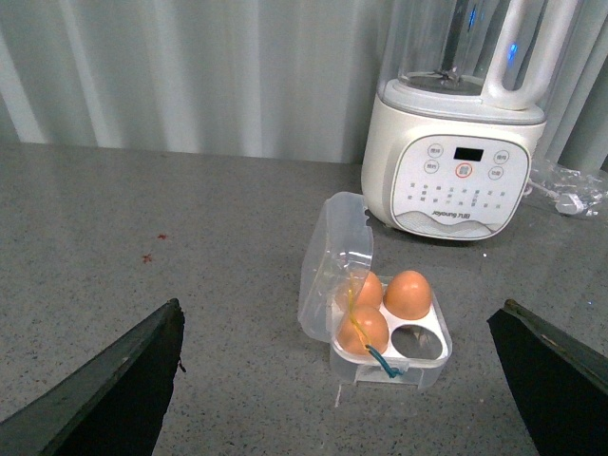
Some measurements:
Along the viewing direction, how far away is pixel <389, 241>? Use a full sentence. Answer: Relative to the camera, pixel <389, 241> sits at a depth of 513 millimetres.
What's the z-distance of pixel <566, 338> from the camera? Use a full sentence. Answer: The estimated depth of pixel <566, 338> from the camera is 81 millimetres.
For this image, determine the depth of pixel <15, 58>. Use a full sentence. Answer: Relative to the camera, pixel <15, 58> sits at a depth of 664 millimetres.
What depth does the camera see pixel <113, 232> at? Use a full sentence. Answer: The z-distance from the camera to pixel <113, 232> is 491 millimetres.
